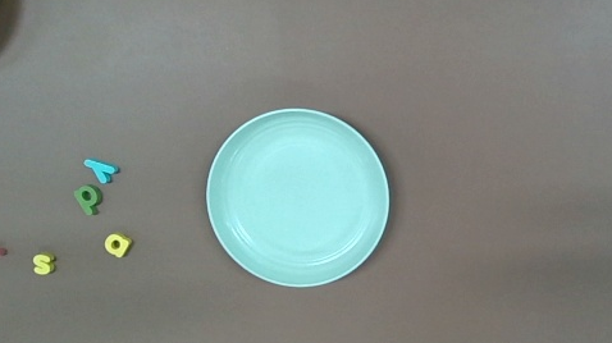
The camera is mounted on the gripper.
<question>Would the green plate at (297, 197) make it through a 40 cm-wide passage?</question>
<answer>Yes.</answer>
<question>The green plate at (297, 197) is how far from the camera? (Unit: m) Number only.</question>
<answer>0.561</answer>
